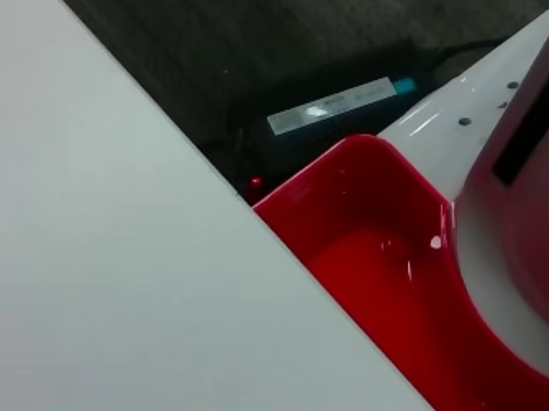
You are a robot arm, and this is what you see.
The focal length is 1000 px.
Please estimate how far pixel (331, 102) lies from pixel (294, 112). Report lengths in cm. Number only.

4.2

Based on this photo, what's the distance between pixel (151, 43) and pixel (172, 74)? Report lengths in cm. Number only.

5.0

closest to cam between pixel (294, 112) and pixel (102, 189)?

pixel (102, 189)

